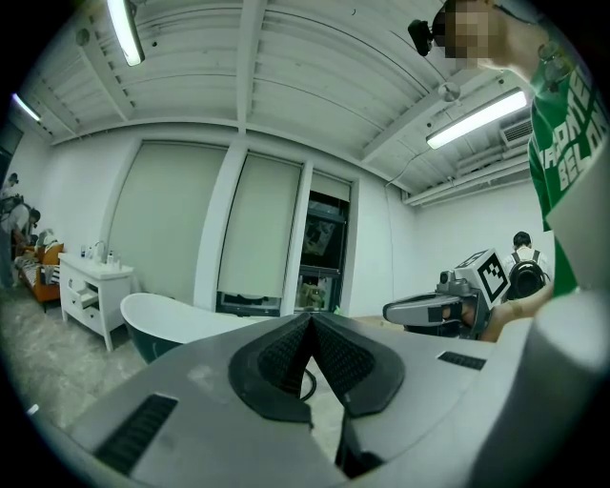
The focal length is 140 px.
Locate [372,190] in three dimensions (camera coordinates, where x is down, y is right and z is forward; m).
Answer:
(-0.825, 1.009, 2.085)

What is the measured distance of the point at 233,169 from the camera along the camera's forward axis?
1492mm

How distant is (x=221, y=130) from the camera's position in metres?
1.409

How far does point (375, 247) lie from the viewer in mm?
1979

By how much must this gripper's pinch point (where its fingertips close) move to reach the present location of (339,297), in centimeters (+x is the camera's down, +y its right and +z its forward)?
(75.0, 45.4, 187.6)

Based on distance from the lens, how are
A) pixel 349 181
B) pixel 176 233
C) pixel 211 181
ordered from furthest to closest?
pixel 349 181
pixel 211 181
pixel 176 233

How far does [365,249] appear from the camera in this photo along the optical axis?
1.919 meters

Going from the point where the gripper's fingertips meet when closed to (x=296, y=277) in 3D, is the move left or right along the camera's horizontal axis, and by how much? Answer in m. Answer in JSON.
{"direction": "left", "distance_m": 0.133}

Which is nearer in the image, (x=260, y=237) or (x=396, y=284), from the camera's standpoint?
(x=260, y=237)

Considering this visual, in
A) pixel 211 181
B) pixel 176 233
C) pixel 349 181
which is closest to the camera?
pixel 176 233

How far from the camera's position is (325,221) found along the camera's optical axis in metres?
2.094

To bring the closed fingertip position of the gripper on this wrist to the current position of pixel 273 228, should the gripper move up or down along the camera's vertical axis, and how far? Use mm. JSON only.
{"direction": "up", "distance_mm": 230}

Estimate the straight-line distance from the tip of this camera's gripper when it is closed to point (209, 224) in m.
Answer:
1.659

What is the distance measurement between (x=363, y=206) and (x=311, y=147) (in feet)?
3.686

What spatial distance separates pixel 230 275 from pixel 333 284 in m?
1.417

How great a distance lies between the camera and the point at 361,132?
1519 mm

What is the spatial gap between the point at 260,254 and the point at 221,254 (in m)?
0.458

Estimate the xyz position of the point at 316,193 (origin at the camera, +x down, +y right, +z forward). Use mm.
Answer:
(-725, 132, 2041)

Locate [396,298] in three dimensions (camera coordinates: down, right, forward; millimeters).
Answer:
(909, 1418, 2027)

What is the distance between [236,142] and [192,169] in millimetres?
680

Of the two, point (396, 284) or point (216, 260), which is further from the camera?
point (396, 284)

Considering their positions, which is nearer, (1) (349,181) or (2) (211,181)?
(2) (211,181)

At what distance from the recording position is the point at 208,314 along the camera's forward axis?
46.27 inches

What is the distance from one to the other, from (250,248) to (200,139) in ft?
5.390

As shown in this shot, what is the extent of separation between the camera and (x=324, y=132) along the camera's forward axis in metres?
1.620

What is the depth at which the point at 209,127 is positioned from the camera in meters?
1.352

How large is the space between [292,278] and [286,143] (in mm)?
1731
